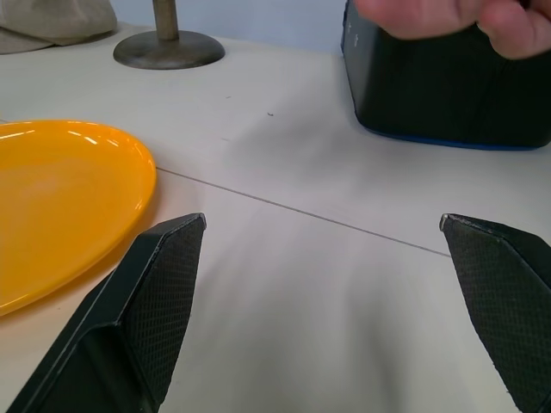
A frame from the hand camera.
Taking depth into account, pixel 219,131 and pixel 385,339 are 244 millimetres apart.
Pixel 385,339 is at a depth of 172 millimetres.
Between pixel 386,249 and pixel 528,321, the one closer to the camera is pixel 528,321.
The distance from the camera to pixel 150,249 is 73 millimetres.
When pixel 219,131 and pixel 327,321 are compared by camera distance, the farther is pixel 219,131.
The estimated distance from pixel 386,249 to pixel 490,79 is 182 millimetres.
